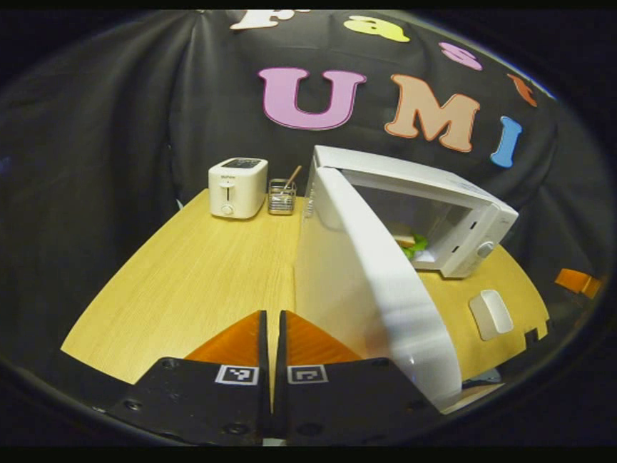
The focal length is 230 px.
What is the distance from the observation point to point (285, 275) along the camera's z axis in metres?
0.423

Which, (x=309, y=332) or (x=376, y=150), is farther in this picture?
(x=376, y=150)

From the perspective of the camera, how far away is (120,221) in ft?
1.580

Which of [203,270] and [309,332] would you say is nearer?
[309,332]

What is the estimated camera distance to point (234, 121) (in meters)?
0.620

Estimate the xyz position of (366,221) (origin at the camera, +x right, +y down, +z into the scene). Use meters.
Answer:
(0.042, -0.008, 0.162)

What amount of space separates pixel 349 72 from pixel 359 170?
0.498 metres

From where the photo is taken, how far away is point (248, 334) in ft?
0.345

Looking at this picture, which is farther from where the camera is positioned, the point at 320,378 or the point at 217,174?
the point at 217,174

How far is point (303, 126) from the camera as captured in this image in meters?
0.637

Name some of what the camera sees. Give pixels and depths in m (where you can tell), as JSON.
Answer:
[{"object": "white toaster", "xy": [236, 187], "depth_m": 0.514}, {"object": "sandwich", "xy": [411, 243], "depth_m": 0.414}, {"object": "wire utensil holder", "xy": [282, 200]}]

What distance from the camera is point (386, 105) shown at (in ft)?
1.868

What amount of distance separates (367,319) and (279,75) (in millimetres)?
725

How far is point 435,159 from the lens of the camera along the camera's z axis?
66.0cm

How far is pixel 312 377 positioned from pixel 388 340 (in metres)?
0.038

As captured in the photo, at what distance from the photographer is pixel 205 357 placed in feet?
0.261

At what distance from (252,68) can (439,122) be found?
615mm

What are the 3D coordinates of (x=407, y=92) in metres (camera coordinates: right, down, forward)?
(0.325, -0.476, 0.528)
